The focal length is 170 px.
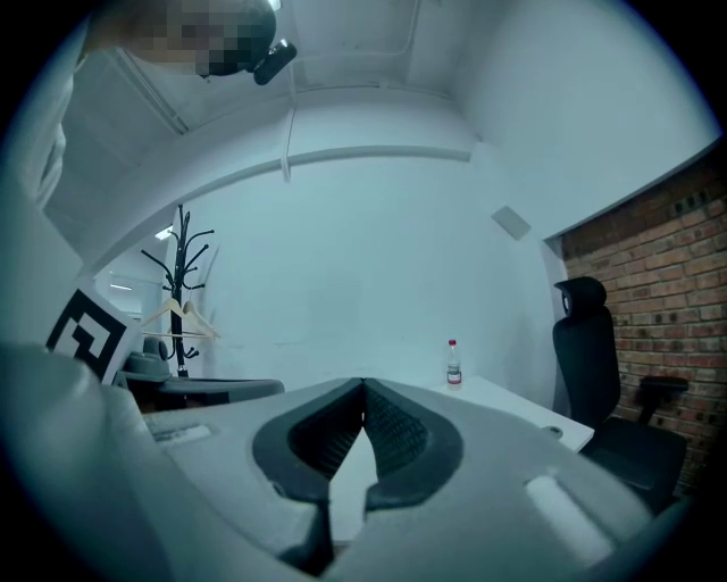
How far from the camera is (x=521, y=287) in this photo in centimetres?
83.4

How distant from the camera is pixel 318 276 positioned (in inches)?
32.74

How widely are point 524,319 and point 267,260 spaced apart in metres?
1.516

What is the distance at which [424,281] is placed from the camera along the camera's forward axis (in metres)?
0.835

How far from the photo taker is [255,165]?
0.888 metres

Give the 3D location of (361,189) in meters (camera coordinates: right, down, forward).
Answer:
(-0.019, -0.586, 0.920)

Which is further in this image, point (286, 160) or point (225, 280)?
point (286, 160)

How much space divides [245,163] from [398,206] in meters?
1.105

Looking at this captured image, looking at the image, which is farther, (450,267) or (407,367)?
(450,267)

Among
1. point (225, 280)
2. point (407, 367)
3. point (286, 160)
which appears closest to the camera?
point (407, 367)

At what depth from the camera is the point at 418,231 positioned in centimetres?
88.0

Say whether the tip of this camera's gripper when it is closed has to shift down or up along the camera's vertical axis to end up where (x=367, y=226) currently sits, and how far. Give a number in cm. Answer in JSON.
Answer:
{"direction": "up", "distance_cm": 38.5}

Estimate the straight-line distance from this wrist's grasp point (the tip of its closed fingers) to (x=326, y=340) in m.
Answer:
0.725

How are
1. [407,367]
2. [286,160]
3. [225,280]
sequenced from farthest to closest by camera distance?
[286,160]
[225,280]
[407,367]

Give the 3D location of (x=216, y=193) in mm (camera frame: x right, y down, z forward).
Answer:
(-1096, -704, 928)

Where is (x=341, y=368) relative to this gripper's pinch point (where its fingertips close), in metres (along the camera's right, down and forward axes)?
(-0.105, 0.323, 0.656)

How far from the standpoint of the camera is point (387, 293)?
82.3 centimetres

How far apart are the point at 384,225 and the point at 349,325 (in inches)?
21.64

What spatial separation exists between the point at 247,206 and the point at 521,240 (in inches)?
69.44

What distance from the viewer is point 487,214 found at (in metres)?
0.915

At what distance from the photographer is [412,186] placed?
93.1 centimetres

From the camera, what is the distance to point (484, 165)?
0.876 m

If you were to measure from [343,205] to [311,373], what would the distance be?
899 millimetres

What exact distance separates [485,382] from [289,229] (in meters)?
1.274

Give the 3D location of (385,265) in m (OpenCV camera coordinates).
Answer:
(0.103, -0.119, 0.846)

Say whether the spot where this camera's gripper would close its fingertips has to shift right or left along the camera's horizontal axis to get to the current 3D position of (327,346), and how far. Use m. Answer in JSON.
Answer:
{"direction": "left", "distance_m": 0.170}

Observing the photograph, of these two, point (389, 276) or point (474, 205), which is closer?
point (389, 276)
